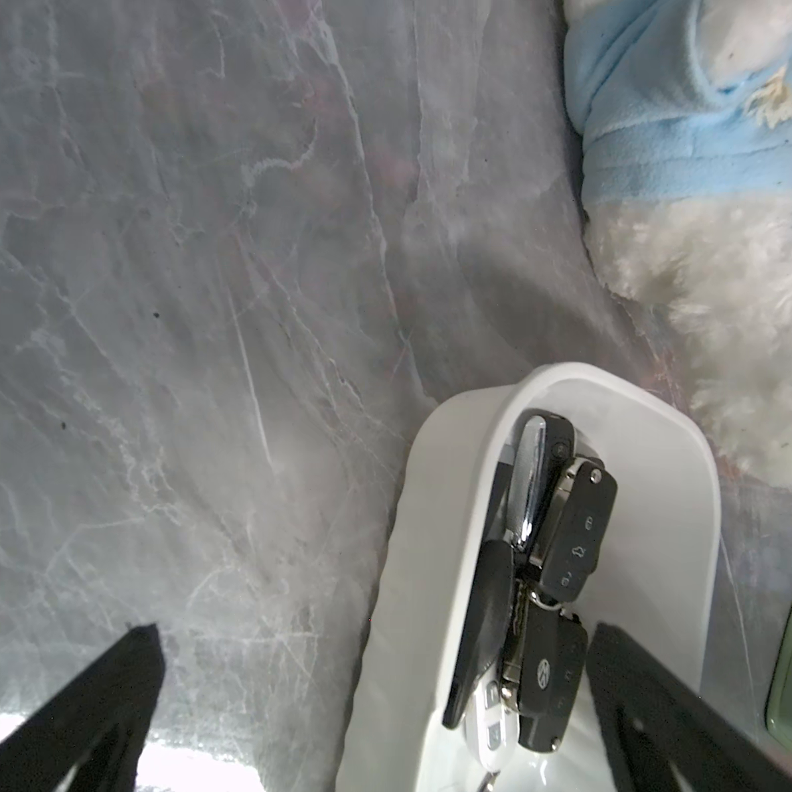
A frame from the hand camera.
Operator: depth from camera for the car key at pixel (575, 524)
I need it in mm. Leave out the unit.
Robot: 212
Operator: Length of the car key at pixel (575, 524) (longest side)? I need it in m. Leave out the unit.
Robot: 0.064
